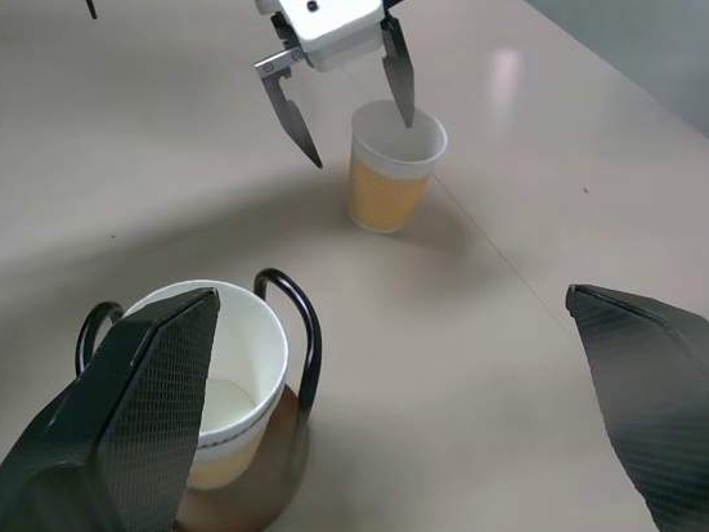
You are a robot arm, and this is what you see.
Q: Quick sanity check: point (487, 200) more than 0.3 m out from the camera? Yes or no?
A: yes
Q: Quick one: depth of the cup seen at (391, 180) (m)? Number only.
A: 0.372
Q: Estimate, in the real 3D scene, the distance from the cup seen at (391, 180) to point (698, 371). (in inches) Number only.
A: 12.3
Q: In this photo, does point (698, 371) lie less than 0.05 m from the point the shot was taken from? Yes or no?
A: no
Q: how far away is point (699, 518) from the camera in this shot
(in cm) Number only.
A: 6.9
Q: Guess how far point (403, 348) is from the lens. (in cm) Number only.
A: 35.3
